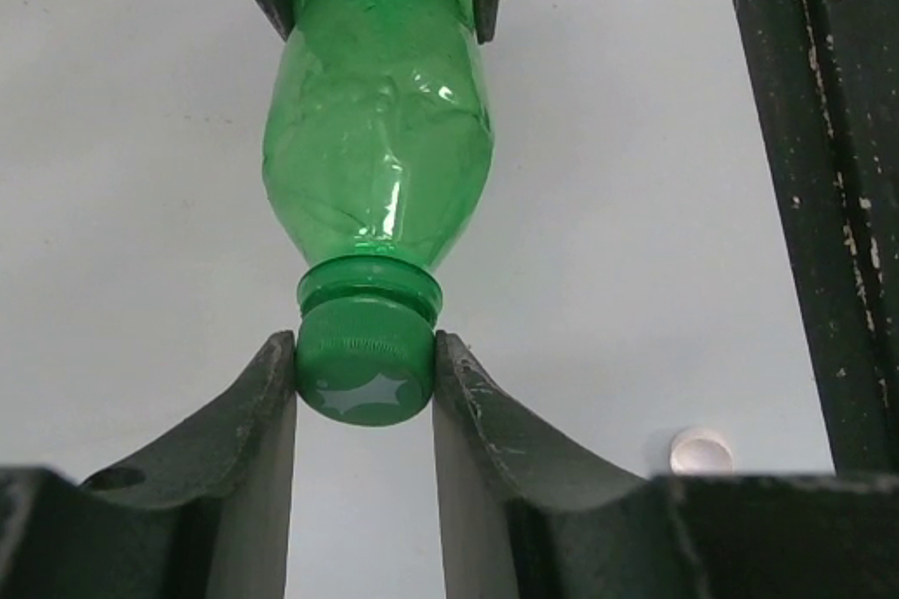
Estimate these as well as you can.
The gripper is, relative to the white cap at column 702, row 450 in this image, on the left.
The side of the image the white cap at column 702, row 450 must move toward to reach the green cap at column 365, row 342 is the left.
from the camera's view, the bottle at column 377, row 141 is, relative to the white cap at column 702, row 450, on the left.
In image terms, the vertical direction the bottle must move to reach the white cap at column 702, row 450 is down.
